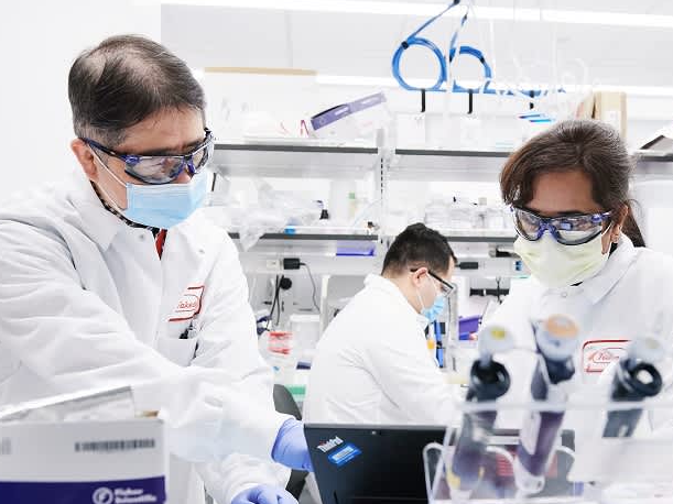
The distance separating the blue surgical face mask located at (163, 200) and the man's eyeglasses located at (162, 162) is roughly 7.2 centimeters.
Measured along its longest side, the man's eyeglasses located at (162, 162) is about 17.2 centimeters.
In the depth comparison of the pipette located at (538, 419) and the laptop, the closer one is the pipette.
Relative to the camera, the blue surgical face mask located at (163, 200) sits at a depth of 131.4 centimeters.
The man's eyeglasses located at (162, 162) appears at a camera distance of 125.7 centimeters.
